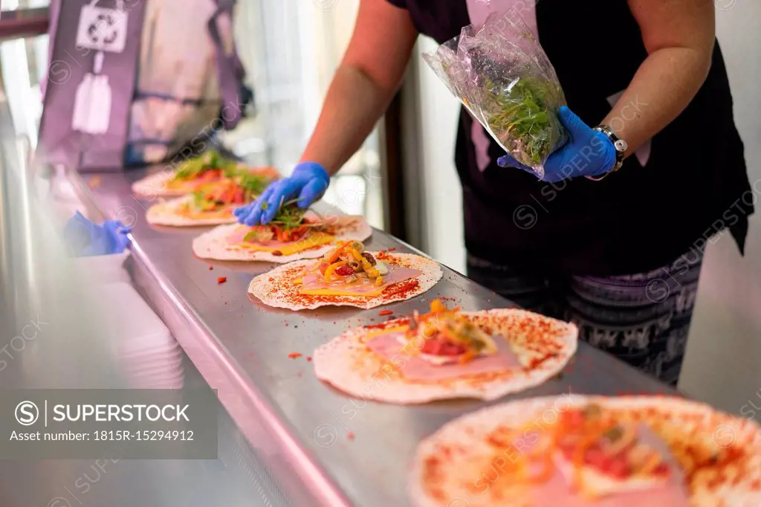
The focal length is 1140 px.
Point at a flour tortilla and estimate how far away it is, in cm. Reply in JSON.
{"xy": [481, 386], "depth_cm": 143.8}
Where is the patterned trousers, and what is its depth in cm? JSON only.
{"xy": [611, 308], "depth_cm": 188.2}
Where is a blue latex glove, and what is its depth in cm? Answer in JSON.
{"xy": [573, 153], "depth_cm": 166.3}
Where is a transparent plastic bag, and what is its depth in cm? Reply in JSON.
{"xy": [505, 87], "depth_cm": 165.3}
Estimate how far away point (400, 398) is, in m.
1.427
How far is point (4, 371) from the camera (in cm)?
187.2
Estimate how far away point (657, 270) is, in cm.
188.1
